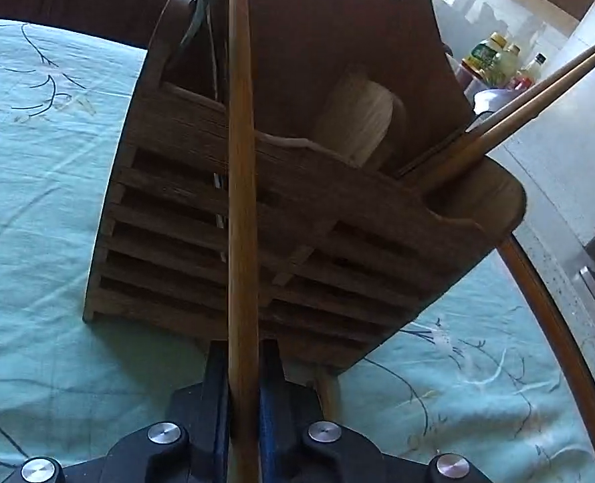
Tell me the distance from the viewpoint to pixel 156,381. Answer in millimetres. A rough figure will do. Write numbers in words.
one hundred seventy-four millimetres
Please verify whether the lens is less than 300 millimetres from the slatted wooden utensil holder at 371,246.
yes
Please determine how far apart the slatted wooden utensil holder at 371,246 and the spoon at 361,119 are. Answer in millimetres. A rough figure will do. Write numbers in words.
forty-seven millimetres
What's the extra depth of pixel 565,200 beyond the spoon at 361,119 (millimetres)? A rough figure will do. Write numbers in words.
six hundred twenty-eight millimetres
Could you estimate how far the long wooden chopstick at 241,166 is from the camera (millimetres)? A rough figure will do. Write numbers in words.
one hundred three millimetres
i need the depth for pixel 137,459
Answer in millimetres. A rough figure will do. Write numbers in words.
sixty-seven millimetres
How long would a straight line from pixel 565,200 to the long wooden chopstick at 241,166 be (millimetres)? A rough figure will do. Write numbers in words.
eight hundred ninety-seven millimetres
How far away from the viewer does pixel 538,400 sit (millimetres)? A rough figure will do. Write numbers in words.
three hundred fourteen millimetres
